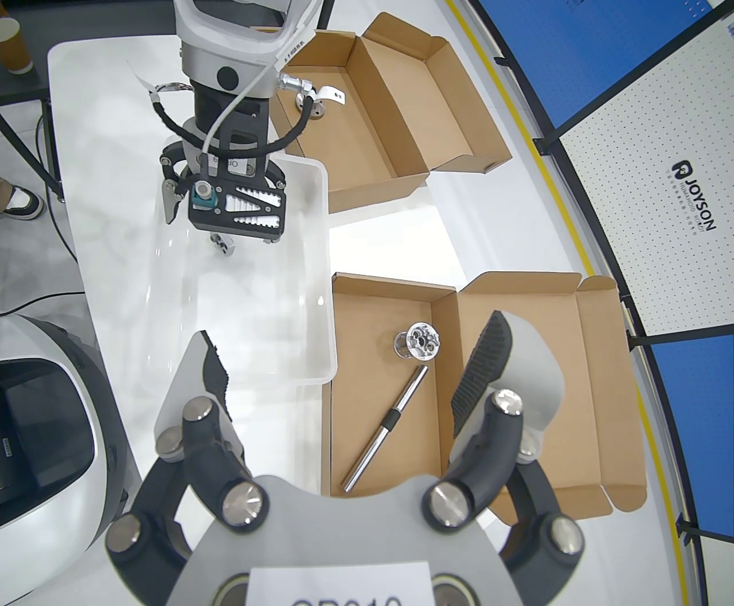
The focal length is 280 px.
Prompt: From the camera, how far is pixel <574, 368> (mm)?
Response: 422 mm

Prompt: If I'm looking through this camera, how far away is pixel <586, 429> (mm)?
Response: 398 mm

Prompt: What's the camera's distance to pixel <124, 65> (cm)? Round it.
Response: 40 cm

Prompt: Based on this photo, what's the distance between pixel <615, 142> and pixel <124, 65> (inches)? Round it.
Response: 88 in

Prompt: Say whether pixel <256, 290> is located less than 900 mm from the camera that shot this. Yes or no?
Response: yes

